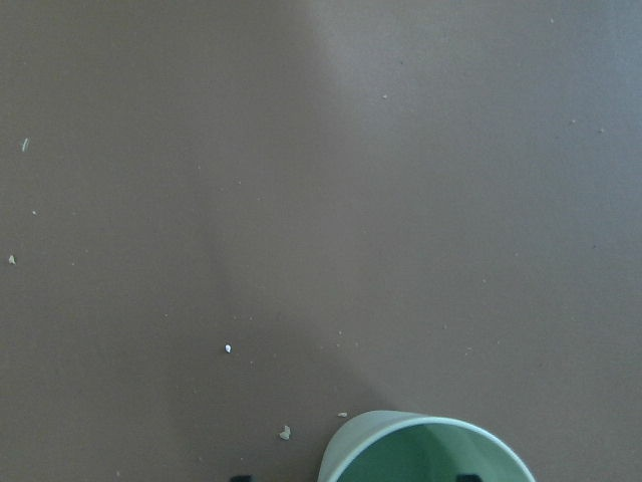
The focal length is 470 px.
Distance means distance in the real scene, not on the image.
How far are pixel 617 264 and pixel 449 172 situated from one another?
0.10 meters

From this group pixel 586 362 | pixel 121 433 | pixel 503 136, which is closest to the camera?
pixel 121 433

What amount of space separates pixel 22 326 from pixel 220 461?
0.11 meters

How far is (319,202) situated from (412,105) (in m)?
0.08

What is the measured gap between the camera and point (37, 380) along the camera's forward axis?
0.22m

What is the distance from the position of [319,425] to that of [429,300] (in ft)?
0.27

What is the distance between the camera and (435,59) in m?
0.27

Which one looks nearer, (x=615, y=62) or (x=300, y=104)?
(x=300, y=104)

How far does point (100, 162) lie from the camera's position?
0.24 meters

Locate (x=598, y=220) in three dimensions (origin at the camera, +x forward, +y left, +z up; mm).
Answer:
(254, -151, 13)

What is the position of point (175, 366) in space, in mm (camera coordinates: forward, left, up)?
(222, 70, -58)

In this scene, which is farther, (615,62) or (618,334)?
(615,62)

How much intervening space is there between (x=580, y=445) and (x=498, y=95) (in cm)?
18.9

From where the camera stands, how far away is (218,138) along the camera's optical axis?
246mm

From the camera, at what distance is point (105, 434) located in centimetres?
21.4

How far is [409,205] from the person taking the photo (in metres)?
0.25

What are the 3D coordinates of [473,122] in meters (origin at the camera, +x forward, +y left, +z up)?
(0.260, -0.085, 0.068)

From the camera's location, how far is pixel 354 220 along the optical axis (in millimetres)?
243

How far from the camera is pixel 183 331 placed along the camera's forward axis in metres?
0.23

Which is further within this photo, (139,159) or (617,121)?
(617,121)

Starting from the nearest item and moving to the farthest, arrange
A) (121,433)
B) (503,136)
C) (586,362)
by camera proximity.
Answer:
(121,433)
(586,362)
(503,136)

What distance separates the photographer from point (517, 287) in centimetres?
24.3

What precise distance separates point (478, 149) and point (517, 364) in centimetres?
11.5
